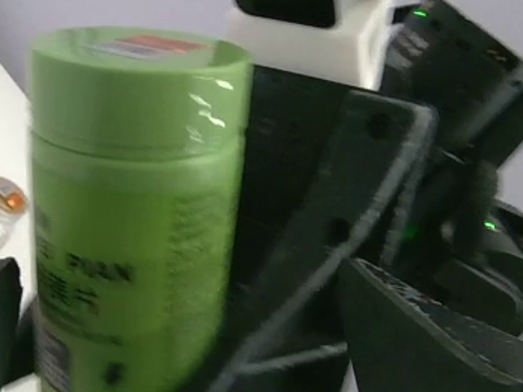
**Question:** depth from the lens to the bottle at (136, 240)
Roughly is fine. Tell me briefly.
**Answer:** Roughly 0.12 meters.

